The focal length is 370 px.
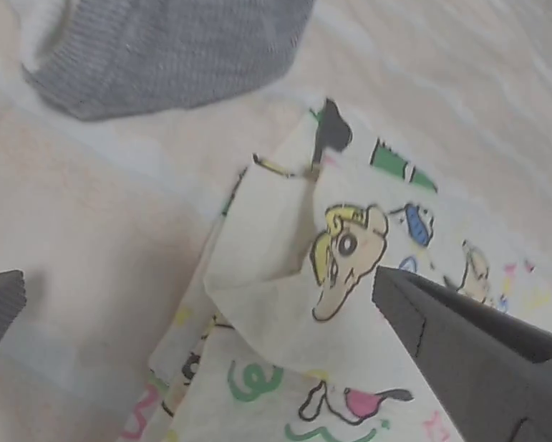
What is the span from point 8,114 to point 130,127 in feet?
0.162

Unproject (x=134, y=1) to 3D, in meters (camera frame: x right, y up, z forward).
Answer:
(-0.050, 0.078, 0.111)

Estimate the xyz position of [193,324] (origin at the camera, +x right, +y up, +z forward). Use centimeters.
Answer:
(-2.8, -3.7, 13.3)

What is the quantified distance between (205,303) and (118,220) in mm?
43

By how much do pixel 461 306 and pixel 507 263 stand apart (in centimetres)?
16.4

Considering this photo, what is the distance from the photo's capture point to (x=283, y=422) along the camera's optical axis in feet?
0.407

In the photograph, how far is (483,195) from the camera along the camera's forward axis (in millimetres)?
248

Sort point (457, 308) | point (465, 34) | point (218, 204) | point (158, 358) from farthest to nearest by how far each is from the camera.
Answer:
point (465, 34) > point (218, 204) > point (158, 358) > point (457, 308)

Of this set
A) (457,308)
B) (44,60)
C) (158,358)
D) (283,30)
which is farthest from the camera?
(283,30)

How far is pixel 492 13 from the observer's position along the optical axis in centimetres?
38.9

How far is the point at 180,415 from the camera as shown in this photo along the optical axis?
0.362 ft

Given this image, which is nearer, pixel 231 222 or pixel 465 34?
pixel 231 222

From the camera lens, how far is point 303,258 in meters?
0.137

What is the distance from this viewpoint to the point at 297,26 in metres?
0.180

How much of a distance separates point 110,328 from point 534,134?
1.296 feet

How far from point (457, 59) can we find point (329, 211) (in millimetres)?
247

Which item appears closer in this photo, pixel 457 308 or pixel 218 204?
pixel 457 308

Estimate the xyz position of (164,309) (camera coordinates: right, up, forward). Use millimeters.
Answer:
(-38, -33, 132)

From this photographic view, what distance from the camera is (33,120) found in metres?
0.118

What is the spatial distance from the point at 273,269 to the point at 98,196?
0.222 feet

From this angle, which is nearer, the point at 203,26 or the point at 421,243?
the point at 203,26

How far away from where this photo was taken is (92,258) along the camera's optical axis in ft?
0.399

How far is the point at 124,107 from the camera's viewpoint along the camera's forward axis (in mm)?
130
